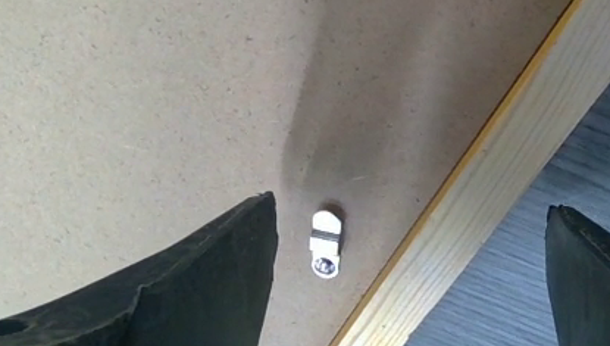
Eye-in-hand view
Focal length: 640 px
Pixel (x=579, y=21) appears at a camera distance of 12 cm.
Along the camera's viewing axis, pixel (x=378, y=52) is 15 cm out.
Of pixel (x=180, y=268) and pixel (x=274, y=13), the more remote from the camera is pixel (x=274, y=13).
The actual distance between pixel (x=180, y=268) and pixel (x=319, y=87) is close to 7 cm.
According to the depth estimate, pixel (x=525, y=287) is 17 cm from the camera.
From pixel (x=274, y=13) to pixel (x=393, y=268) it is 7 cm.
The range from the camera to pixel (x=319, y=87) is 16 cm.
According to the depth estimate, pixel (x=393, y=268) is 17 cm from the camera.
